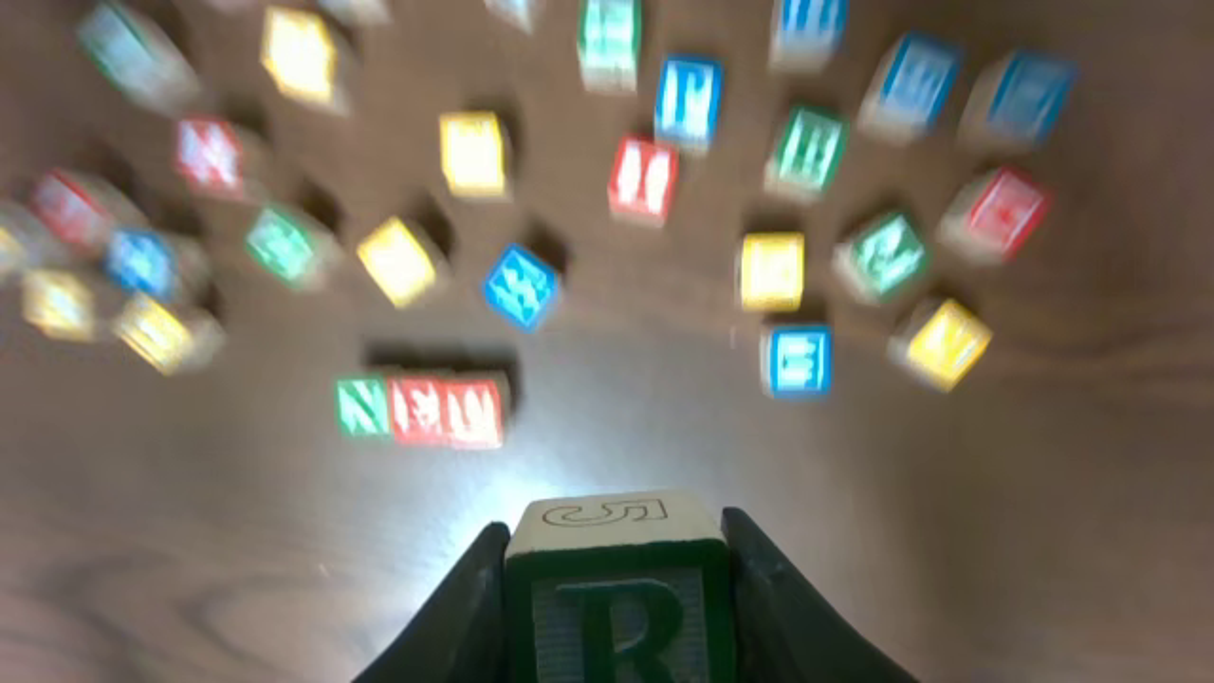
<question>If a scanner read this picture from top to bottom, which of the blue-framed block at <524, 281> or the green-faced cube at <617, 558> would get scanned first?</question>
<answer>The blue-framed block</answer>
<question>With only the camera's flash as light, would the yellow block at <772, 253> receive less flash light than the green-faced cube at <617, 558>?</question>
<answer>Yes</answer>
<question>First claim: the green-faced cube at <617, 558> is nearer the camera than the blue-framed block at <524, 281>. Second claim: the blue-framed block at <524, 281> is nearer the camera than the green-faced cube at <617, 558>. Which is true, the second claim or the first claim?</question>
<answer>The first claim</answer>
